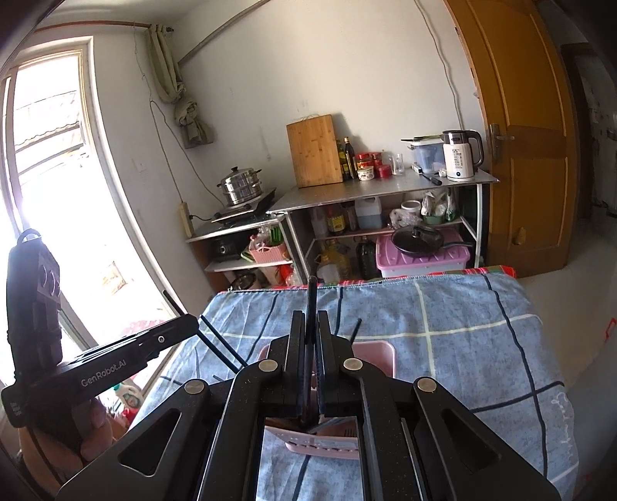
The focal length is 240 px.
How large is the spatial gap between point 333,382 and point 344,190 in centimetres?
123.9

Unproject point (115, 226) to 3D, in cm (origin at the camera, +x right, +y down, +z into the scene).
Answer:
(-124.1, -20.9, 115.3)

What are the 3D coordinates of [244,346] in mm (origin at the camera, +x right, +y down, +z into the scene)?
(-131, 184, 463)

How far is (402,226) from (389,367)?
1.291m

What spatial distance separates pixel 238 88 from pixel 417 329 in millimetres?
1743

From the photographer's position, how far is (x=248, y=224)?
126.4 cm

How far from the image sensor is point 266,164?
1.570 m

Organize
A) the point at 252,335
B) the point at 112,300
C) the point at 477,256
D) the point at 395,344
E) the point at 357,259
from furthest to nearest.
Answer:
the point at 112,300, the point at 357,259, the point at 477,256, the point at 252,335, the point at 395,344

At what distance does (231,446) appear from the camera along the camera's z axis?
43 millimetres

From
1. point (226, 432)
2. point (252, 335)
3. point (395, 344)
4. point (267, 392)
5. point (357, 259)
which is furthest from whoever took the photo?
point (357, 259)

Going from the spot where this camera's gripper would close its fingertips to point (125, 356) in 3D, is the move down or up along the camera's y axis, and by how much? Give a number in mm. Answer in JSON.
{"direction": "down", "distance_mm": 20}

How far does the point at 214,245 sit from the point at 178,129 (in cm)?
91.6

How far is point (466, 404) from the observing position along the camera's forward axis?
0.225m

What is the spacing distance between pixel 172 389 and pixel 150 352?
0.388 meters

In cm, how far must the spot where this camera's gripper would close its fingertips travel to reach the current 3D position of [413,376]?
27.4

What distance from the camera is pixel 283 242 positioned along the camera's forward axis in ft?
4.379

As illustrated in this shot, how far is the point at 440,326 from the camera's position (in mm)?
363

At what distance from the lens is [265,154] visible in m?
1.535

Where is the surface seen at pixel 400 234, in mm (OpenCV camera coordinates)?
(527, -140, 1275)

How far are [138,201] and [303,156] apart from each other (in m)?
1.070

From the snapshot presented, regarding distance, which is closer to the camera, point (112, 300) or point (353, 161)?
point (353, 161)

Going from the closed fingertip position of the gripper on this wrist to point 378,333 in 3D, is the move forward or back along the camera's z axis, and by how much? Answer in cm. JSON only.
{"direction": "forward", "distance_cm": 27.3}

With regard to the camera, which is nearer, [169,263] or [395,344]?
[395,344]

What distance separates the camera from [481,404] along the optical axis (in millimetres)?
213

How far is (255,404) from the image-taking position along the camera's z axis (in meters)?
0.059

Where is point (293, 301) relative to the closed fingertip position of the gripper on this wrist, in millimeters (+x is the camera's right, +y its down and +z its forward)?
(-33, 63, 419)

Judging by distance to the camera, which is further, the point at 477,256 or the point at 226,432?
the point at 477,256
